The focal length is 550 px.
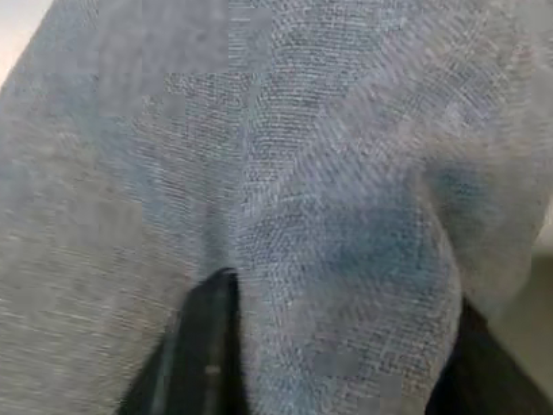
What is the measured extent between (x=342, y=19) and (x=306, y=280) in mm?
41

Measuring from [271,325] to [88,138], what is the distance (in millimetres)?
68

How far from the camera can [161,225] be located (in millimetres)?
110

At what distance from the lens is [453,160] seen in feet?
0.24

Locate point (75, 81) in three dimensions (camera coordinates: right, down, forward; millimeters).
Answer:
(-46, -28, 125)

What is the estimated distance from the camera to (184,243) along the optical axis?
10.7cm

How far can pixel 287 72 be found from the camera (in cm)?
9.0

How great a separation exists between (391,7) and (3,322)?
3.54 inches

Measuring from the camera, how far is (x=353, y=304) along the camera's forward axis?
6.9cm

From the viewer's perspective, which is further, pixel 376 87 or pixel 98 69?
pixel 98 69

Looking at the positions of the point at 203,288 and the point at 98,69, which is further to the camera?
the point at 98,69

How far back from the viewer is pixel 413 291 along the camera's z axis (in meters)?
0.07

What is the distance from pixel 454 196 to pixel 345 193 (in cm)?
1.6

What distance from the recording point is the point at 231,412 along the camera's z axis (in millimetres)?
72

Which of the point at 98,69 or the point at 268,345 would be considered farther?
the point at 98,69

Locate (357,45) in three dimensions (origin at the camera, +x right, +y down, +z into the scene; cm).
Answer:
(1.2, -2.4, 8.1)

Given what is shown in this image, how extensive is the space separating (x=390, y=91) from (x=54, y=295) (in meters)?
0.07

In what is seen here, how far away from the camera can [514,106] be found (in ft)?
0.26

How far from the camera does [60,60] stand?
0.13m

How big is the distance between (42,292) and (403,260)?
0.07m

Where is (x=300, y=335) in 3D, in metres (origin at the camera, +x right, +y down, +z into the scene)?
(0.003, 0.017, 0.071)
